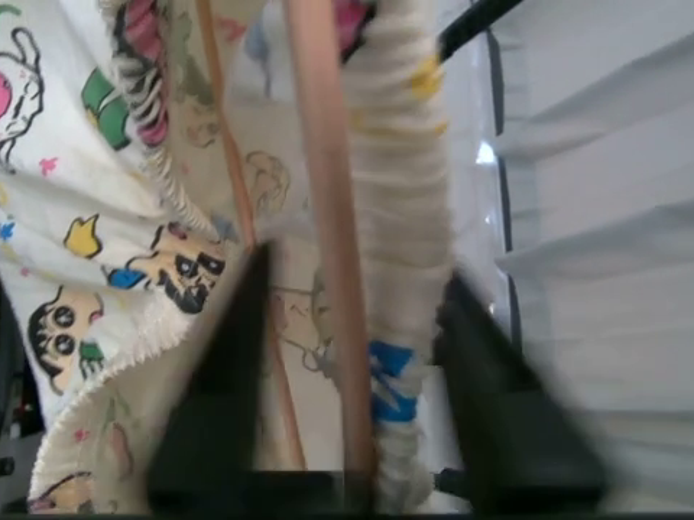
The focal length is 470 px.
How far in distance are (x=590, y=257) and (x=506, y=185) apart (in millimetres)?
379

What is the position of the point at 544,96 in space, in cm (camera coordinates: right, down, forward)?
(61.6, -51.6, 152.6)

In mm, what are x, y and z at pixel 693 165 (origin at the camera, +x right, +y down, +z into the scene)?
(808, -222, 1164)

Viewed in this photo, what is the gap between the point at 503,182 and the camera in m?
1.609

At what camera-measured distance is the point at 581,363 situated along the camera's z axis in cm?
137.3

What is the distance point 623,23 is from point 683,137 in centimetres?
37.3

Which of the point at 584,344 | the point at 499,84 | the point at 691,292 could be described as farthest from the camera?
the point at 499,84

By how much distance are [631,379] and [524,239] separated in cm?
49.2

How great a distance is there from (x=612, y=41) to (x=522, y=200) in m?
0.492

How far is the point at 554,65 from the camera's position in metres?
1.507

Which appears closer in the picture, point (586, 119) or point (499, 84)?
point (586, 119)

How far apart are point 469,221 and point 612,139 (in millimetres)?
440

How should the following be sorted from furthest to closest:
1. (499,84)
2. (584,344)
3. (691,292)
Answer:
(499,84), (584,344), (691,292)

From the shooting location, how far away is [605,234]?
1.303 meters

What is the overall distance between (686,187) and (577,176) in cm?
29.9

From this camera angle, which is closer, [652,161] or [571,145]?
[652,161]

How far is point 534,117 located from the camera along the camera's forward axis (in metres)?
1.530

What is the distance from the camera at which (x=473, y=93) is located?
1648 millimetres

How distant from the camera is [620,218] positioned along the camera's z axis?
1285 millimetres

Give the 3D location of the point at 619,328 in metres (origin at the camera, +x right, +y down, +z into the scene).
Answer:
(0.721, 0.183, 1.306)

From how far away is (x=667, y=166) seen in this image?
47.71 inches

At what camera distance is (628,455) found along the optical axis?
3.775ft
